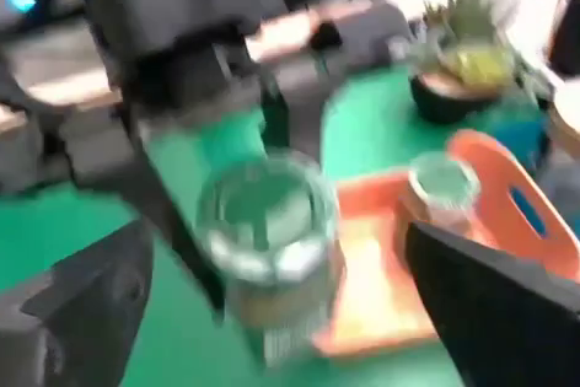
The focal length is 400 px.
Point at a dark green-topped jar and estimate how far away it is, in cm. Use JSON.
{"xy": [269, 214], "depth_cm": 12.8}
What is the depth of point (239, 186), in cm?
13.4
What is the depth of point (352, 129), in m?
0.471
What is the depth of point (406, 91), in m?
0.492
